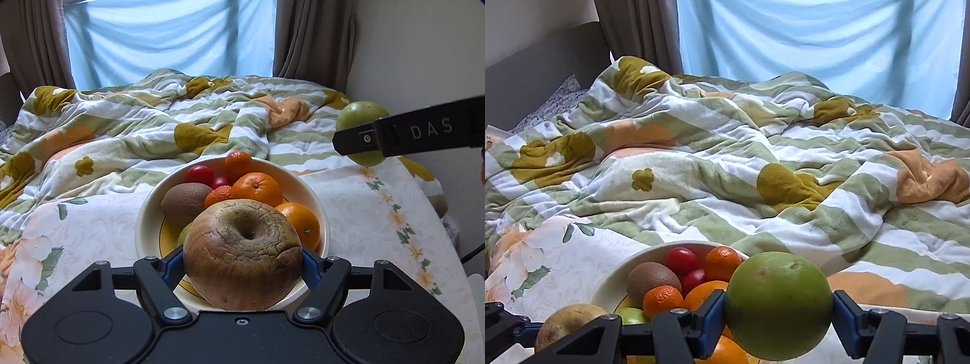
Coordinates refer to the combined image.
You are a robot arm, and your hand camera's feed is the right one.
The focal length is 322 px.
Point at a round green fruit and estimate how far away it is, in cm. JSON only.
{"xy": [778, 305], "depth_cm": 11.5}
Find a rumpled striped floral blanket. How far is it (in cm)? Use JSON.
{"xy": [773, 162], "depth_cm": 72.5}
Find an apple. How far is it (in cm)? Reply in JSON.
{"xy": [567, 321], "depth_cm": 15.7}
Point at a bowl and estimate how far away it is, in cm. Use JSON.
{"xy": [618, 275], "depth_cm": 30.5}
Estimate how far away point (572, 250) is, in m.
0.371
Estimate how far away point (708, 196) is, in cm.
73.1
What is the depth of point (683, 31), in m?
1.335
